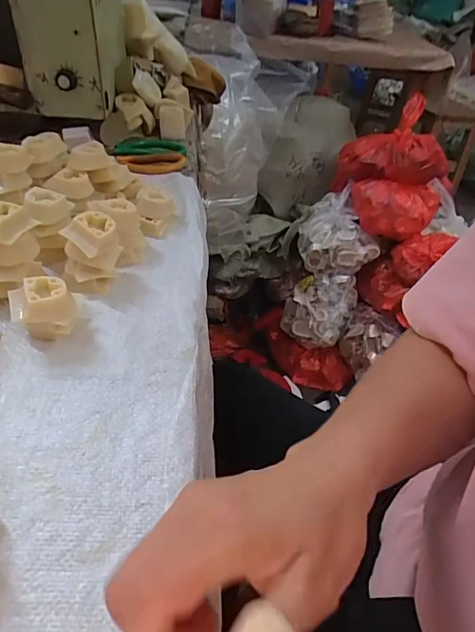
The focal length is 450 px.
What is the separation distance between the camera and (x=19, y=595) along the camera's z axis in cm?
23.0

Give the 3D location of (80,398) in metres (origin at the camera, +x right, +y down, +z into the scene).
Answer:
(-0.113, 0.060, 0.325)

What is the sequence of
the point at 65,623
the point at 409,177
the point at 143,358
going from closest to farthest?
the point at 65,623 < the point at 143,358 < the point at 409,177

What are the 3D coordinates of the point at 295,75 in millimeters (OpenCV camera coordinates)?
(192, -799, 1504)

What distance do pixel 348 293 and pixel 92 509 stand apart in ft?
3.54

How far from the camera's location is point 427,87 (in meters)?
1.68

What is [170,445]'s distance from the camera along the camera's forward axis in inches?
11.84

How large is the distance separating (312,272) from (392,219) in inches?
9.68

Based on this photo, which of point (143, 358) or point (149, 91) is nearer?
point (143, 358)

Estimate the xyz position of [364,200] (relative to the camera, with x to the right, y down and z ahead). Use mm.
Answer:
(343, -313, 1227)

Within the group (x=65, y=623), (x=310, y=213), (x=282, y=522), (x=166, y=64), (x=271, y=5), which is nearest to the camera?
(x=282, y=522)

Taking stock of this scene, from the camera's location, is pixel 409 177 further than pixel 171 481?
Yes

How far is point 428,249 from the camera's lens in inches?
44.41

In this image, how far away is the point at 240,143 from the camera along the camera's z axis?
1193 millimetres

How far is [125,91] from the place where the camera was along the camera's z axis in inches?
26.59

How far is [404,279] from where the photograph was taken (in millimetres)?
1169

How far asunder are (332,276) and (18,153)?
920 mm

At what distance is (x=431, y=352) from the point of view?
302 mm

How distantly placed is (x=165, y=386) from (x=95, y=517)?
4.06 inches

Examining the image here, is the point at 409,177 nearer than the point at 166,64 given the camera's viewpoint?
No

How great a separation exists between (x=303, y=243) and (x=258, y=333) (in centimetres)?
29.7

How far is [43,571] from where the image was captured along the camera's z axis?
0.24 metres

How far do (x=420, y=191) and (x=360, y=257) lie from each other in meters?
0.24
